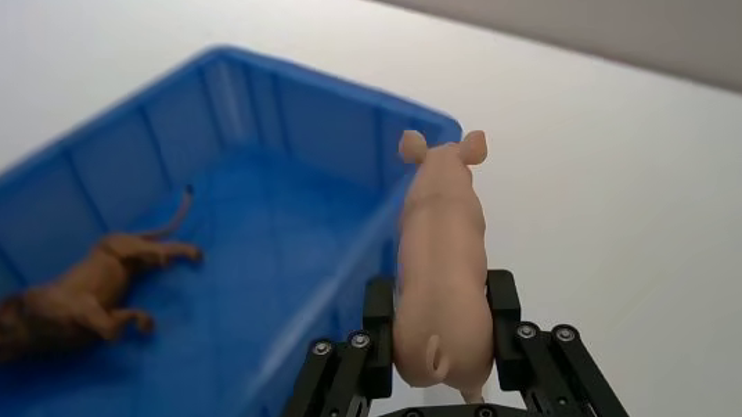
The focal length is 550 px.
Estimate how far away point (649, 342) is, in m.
0.279
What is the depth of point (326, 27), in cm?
52.4
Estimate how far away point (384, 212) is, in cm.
24.3
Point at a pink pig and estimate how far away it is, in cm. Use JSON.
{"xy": [443, 329], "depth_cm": 14.8}
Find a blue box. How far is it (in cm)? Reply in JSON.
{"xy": [283, 146], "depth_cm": 36.7}
